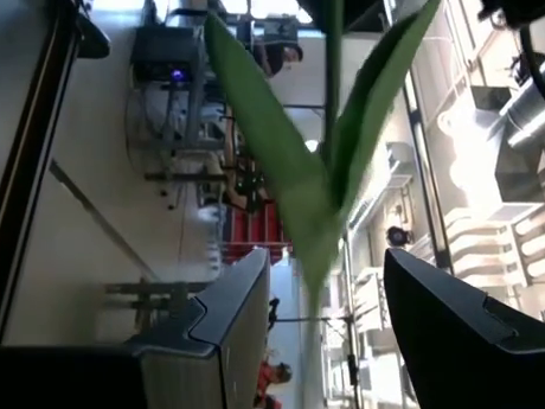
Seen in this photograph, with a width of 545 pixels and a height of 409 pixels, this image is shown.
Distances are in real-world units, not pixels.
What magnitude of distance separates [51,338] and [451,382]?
236.1cm

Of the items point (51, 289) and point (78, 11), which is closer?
point (78, 11)

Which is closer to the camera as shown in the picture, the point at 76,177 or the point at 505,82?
the point at 76,177

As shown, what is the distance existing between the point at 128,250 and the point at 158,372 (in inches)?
130.97

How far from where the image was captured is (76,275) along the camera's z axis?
229.1 cm

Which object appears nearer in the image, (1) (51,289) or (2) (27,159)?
(2) (27,159)

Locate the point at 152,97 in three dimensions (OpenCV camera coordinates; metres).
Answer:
(-1.085, -0.971, 3.568)

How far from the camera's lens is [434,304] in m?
0.074

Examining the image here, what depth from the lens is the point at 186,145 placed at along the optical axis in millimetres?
3187

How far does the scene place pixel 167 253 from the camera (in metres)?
4.320

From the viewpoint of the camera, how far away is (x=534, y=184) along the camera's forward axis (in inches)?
93.96

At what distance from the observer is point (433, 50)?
413.4 centimetres

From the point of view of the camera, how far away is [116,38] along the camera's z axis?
287.8 centimetres

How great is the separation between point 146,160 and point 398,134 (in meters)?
3.193

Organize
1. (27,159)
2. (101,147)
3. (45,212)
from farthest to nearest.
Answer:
1. (101,147)
2. (45,212)
3. (27,159)

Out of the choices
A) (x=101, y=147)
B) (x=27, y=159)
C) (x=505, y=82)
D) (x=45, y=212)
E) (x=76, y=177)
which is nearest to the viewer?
(x=27, y=159)

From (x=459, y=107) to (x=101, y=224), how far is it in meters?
2.703

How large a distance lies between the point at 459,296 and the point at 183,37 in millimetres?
3633

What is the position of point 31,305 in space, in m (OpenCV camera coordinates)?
(-1.113, 0.466, 1.855)

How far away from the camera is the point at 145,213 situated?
3.541 meters

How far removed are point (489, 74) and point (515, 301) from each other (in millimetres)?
1950

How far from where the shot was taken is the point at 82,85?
7.708 feet

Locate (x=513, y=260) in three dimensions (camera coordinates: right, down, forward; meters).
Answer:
(1.785, 0.411, 2.711)
